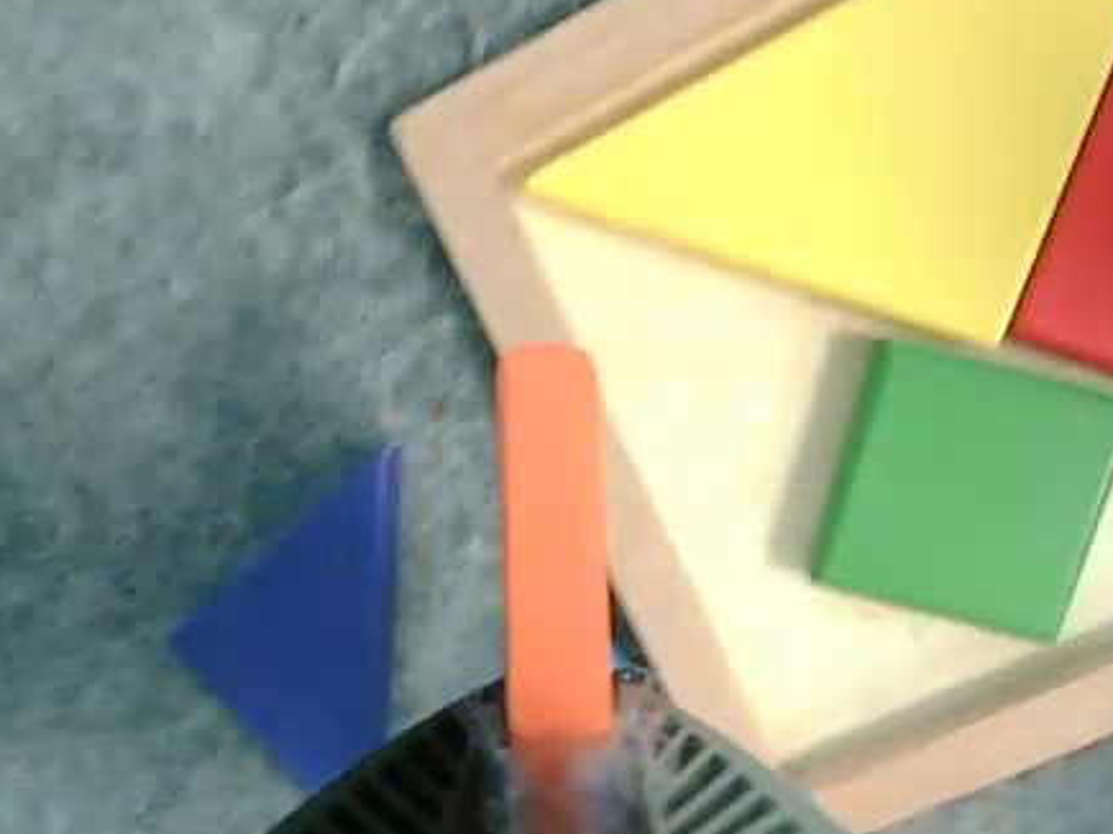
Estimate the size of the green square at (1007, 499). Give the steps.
Real span ≈ 3.5 cm
Endpoints: (845, 452), (1096, 525)
Span in the image = sqrt((1096 - 845)^2 + (525 - 452)^2) = 261 px
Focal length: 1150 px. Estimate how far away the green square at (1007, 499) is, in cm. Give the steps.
Depth = focal length * real span / span in the image = 1150 * 3.5 / 261 = 15.4 cm
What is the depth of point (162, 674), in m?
0.187
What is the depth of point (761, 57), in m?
0.151
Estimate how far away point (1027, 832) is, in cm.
17.6
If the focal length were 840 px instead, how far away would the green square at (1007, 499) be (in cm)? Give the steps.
Depth = focal length * real span / span in the image = 840 * 3.5 / 261 = 11.3 cm
